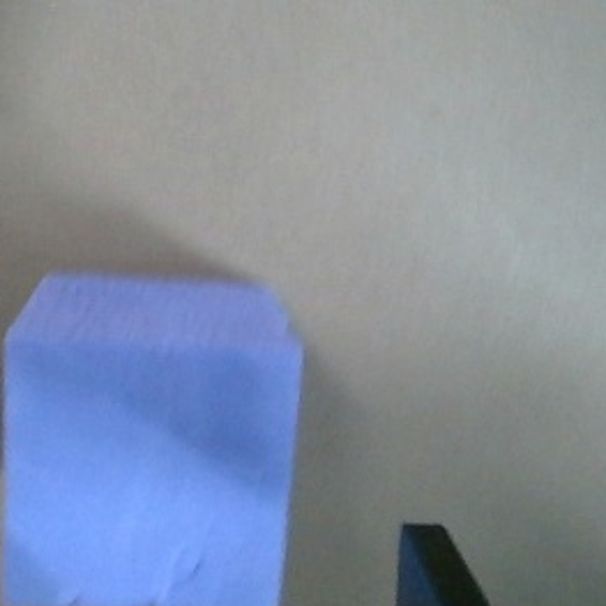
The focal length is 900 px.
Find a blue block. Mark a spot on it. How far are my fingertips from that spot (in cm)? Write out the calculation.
Where the fingertips would meet: at (137, 568), depth: about 16.4 cm
Blue block: at (148, 388), depth: about 17.0 cm
Ahead = object depth - fingertip depth = 17.0 - 16.4 = 0.6 cm
Right of the fingertips: about 0.2 cm
Down from the fingertips: about -3.2 cm
Distance = sqrt(ahead^2 + right^2 + down^2) = sqrt(0.6^2 + 0.2^2 + (-3.2)^2) = 3.3 cm
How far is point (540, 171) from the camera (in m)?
0.231
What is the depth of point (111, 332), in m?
0.176
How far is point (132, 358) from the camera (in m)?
0.170
